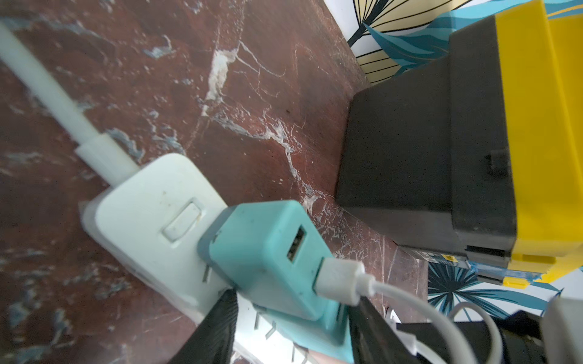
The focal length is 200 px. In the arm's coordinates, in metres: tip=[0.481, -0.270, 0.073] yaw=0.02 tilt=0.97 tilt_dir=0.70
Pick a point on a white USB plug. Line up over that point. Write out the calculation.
White USB plug: pixel (339, 278)
Spot straight below the gripper: (290, 296)
Gap right in the image ≈ -0.008 m (as if seen from straight overhead; perspective puts the point's pixel right of the landing spot)
Gap up in the image ≈ 0.016 m
Image right, in the arm's axes = (cos(yaw), sin(yaw)) = (cos(0.02), sin(0.02)) = (1.000, 0.020)
Image up, in the arm's axes = (-sin(yaw), cos(yaw)) = (-0.020, 1.000)
Move = gap right × image right + gap up × image up = -0.008 × (1.000, 0.020) + 0.016 × (-0.020, 1.000) = (-0.008, 0.016) m
Goal = tip + move = (0.481, -0.270) + (-0.008, 0.016) = (0.473, -0.254) m
Length of the move = √((-0.008)² + 0.016²) = 0.018 m
Lined up to begin with (within 0.02 m)? 0.018 < 0.02, so yes
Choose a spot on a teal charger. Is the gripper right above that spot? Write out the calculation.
Teal charger: pixel (261, 252)
Spot straight below the gripper: (290, 296)
Gap right in the image ≈ -0.031 m
Gap up in the image ≈ 0.027 m
Image right, in the arm's axes = (cos(yaw), sin(yaw)) = (cos(0.02), sin(0.02)) = (1.000, 0.020)
Image up, in the arm's axes = (-sin(yaw), cos(yaw)) = (-0.020, 1.000)
Move = gap right × image right + gap up × image up = -0.031 × (1.000, 0.020) + 0.027 × (-0.020, 1.000) = (-0.032, 0.026) m
Goal = tip + move = (0.481, -0.270) + (-0.032, 0.026) = (0.449, -0.244) m
Length of the move = √((-0.032)² + 0.026²) = 0.041 m
Lined up (within 0.02 m)? 0.041 ≥ 0.02, so no
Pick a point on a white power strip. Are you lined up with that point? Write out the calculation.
White power strip: pixel (148, 201)
Spot straight below the gripper: (290, 296)
Gap right in the image ≈ -0.054 m
Gap up in the image ≈ 0.042 m
Image right, in the arm's axes = (cos(yaw), sin(yaw)) = (cos(0.02), sin(0.02)) = (1.000, 0.020)
Image up, in the arm's axes = (-sin(yaw), cos(yaw)) = (-0.020, 1.000)
Move = gap right × image right + gap up × image up = -0.054 × (1.000, 0.020) + 0.042 × (-0.020, 1.000) = (-0.055, 0.041) m
Goal = tip + move = (0.481, -0.270) + (-0.055, 0.041) = (0.426, -0.229) m
Length of the move = √((-0.055)² + 0.041²) = 0.069 m
Lined up (within 0.02 m)? 0.069 ≥ 0.02, so no
